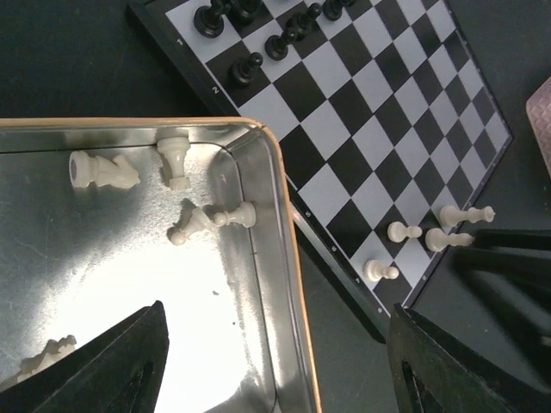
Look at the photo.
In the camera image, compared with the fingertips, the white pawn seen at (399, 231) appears higher.
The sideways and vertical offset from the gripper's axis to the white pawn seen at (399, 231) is 4 inches to the right and 2 inches down.
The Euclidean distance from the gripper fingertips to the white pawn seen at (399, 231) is 7 inches.
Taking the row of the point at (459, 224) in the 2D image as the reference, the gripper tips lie below it.
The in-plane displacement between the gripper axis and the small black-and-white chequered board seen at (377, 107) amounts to 3 inches to the right and 1 inch up.
